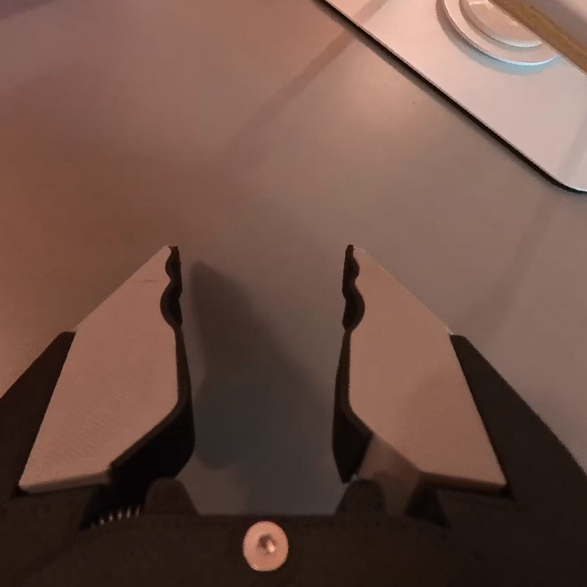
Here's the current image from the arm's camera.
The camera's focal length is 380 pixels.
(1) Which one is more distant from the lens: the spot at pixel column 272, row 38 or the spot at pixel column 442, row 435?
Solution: the spot at pixel column 272, row 38
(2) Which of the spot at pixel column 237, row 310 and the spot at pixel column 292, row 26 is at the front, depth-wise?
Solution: the spot at pixel column 237, row 310
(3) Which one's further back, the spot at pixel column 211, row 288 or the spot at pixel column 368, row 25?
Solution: the spot at pixel column 368, row 25
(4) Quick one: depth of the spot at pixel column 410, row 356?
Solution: ~0.088 meters
